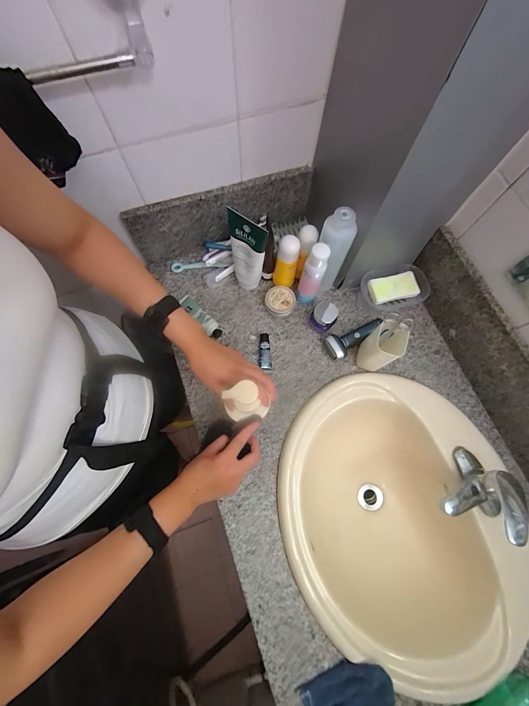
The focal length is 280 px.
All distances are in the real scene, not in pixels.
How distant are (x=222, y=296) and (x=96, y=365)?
353mm

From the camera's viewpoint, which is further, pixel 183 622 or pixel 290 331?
pixel 183 622

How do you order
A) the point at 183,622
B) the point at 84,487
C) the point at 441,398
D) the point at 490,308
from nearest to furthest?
the point at 84,487, the point at 490,308, the point at 441,398, the point at 183,622

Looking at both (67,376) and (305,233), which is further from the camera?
(305,233)

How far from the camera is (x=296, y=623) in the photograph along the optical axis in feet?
1.560

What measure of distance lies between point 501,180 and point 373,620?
0.796m

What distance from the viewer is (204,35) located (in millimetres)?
358

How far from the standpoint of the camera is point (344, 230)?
0.498 meters

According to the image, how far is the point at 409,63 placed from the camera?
1.091 ft

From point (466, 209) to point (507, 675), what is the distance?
0.776 meters

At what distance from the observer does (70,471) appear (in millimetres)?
330

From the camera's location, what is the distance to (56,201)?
1.055ft

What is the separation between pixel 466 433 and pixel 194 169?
0.747 meters

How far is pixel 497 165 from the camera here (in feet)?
1.495

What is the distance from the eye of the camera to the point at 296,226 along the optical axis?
706mm

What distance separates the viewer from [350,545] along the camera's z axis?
0.633m

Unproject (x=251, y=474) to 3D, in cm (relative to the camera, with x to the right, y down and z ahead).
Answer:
(-2.5, 23.7, 54.9)

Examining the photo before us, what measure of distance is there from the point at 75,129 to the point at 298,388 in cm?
56.2

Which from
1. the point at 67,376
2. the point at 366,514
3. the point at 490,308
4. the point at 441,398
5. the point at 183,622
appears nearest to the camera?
the point at 67,376

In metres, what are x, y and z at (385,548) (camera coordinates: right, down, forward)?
(0.261, 0.421, 0.605)

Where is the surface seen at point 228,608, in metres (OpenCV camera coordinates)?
(-0.144, 1.020, 1.125)

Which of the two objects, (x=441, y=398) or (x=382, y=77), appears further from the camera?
(x=441, y=398)

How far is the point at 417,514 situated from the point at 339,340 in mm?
412
